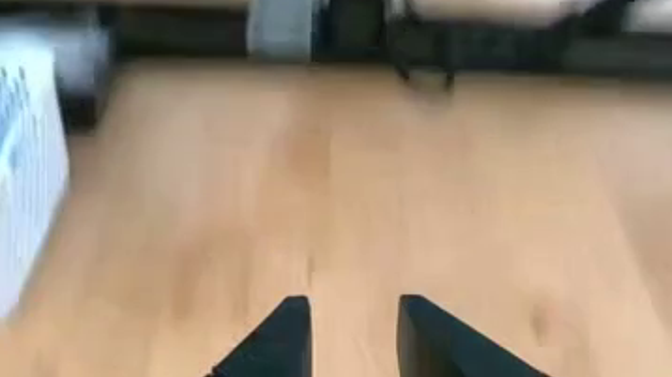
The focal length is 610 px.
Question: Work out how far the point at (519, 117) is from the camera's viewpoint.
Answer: 0.461 meters

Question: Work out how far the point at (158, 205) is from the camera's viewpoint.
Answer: 0.372 meters

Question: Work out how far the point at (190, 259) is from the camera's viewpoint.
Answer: 0.348 meters

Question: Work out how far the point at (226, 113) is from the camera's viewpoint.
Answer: 0.435 meters

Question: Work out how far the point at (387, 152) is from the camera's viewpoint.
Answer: 0.423 meters

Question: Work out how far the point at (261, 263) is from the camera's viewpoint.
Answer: 0.351 meters

